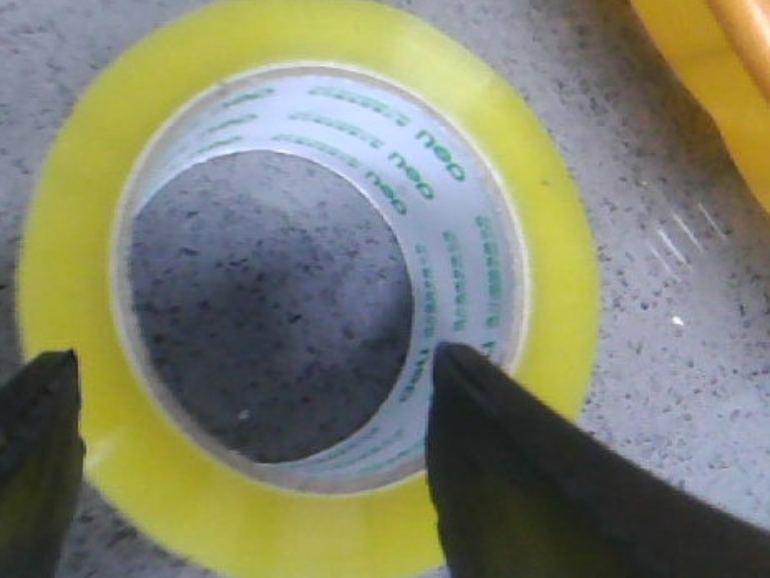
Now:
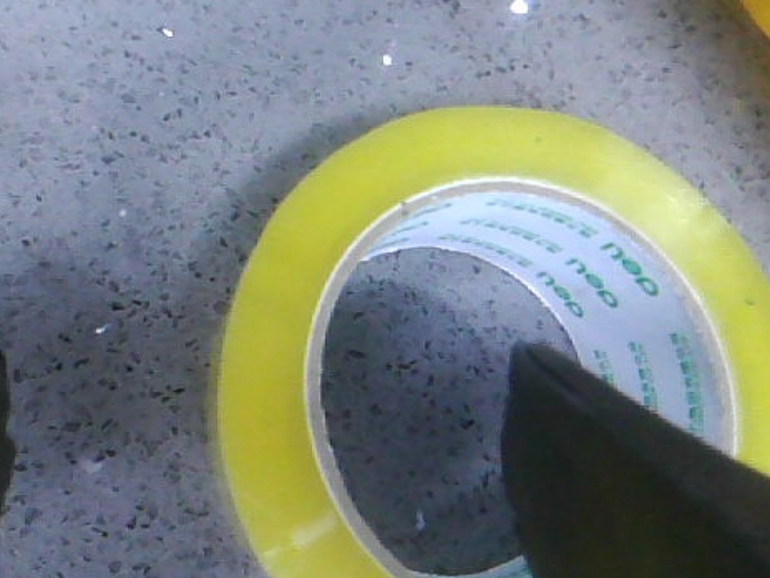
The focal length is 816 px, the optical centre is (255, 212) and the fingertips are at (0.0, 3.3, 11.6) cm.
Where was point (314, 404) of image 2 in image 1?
[120, 277]
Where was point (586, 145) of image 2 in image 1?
[400, 33]
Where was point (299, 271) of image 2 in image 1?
[115, 147]
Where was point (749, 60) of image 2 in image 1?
out of view
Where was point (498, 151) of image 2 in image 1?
[316, 36]
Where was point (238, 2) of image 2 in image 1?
out of view
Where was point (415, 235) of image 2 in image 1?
[247, 132]
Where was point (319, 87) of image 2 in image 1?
out of view
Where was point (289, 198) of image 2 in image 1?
[104, 74]
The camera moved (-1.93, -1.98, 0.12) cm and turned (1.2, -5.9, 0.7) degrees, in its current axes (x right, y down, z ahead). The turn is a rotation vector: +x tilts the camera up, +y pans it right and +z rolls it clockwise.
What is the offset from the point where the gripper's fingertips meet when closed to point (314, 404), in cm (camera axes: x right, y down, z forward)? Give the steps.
In image 1: (120, 277)
Lens distortion: small
With the camera's turn undone = (120, 277) rotated by (-1.2, 5.9, -0.7) degrees = (206, 295)
Parallax in y = 295 - 404 = -109 px
Pixels from centre = 295 - 212 = 83 px
Depth = (focal length * move down - pixels from centre * move ahead) / parallax = (816 * (-1.98) - 83 * 0.12) / (-109) = (-1615.68 - 9.96) / (-109) = -1625.64 / (-109) = 14.9 cm
Right of the camera = (x - centre x) * depth / focal length = (314 - 255) * 14.9 / 816 = 1.1 cm
Down from the camera = (y - centre y) * depth / focal length = (404 - 212) * 14.9 / 816 = 3.5 cm
Offset = (right, down, depth) - fingertips = (1.1, 3.5, 14.9) - (0.0, 3.3, 11.6) = (1.1, 0.2, 3.3) cm
Between the fingers? no
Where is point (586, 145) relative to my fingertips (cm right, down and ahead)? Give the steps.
In image 1: (400, 33)
Lens distortion: small
With the camera's turn undone = (400, 33) rotated by (-1.2, 5.9, -0.7) degrees = (486, 44)
Parallax in y = 44 - 145 = -101 px
Pixels from centre = 44 - 212 = -168 px
Depth = (focal length * move down - pixels from centre * move ahead) / parallax = (816 * (-1.98) - (-168) * 0.12) / (-101) = (-1615.68 - (-20.16)) / (-101) = -1595.52 / (-101) = 15.8 cm
Right of the camera = (x - centre x) * depth / focal length = (586 - 255) * 15.8 / 816 = 6.4 cm
Down from the camera = (y - centre y) * depth / focal length = (145 - 212) * 15.8 / 816 = -1.3 cm
Offset = (right, down, depth) - fingertips = (6.4, -1.3, 15.8) - (0.0, 3.3, 11.6) = (6.4, -4.6, 4.2) cm
Between the fingers? no
